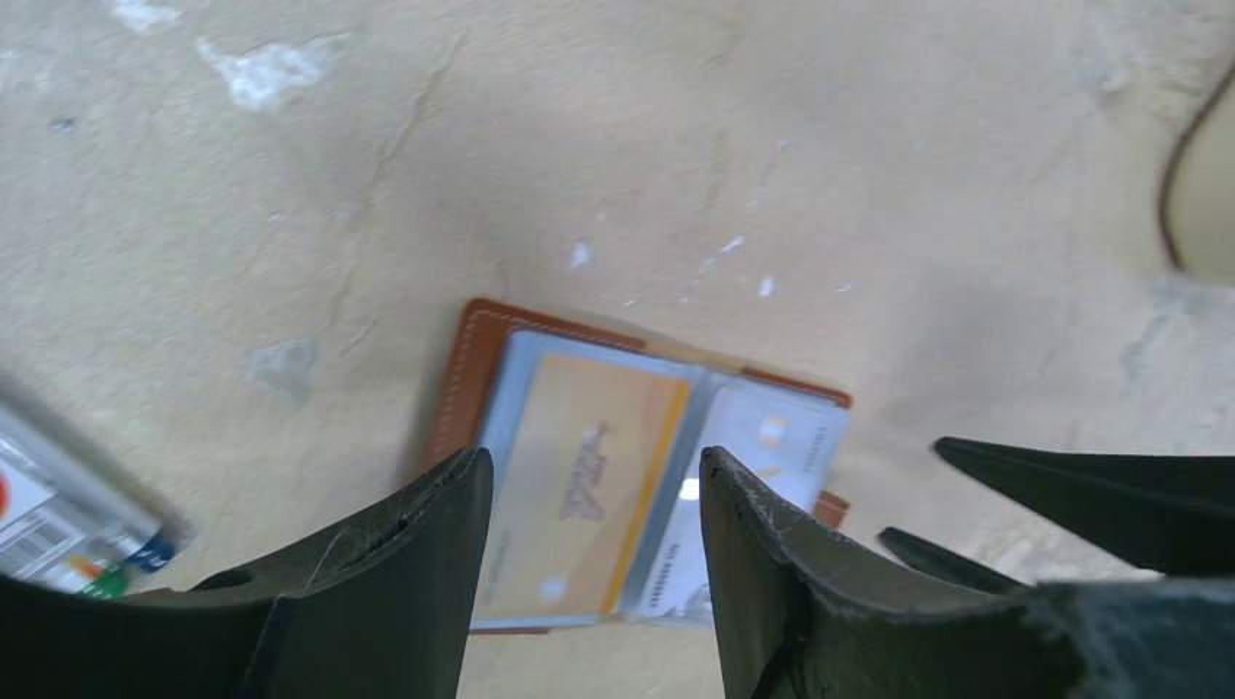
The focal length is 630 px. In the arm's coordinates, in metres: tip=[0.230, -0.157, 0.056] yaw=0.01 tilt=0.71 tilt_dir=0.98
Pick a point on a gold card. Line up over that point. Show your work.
Gold card: pixel (602, 408)
Where the gripper would land: (541, 409)
Error right in the picture ≈ 0.019 m
Error up in the picture ≈ -0.003 m
Picture right, in the arm's axes = (cos(yaw), sin(yaw)) = (cos(0.01), sin(0.01)) = (1.000, 0.010)
Picture up, in the arm's axes = (-sin(yaw), cos(yaw)) = (-0.010, 1.000)
Move = error right · picture right + error up · picture up = 0.019 · (1.000, 0.010) + (-0.003) · (-0.010, 1.000) = (0.019, -0.003) m
Target = tip + move = (0.230, -0.157) + (0.019, -0.003) = (0.249, -0.160) m
Length of the move = √(0.019² + (-0.003)²) = 0.019 m
Lined up before moving (within 0.02 m)? 0.019 < 0.02, so yes
